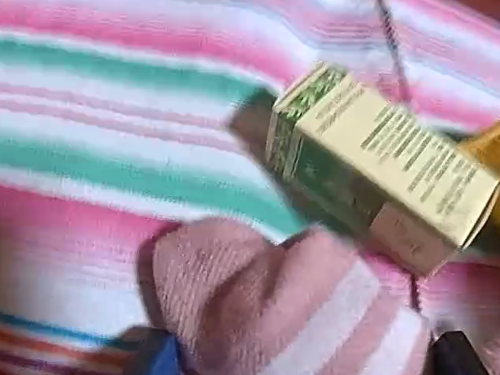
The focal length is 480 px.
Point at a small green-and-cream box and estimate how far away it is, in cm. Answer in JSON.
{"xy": [348, 147], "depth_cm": 14.1}
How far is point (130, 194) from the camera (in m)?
0.14
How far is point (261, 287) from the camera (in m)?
0.11
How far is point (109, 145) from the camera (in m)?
0.15
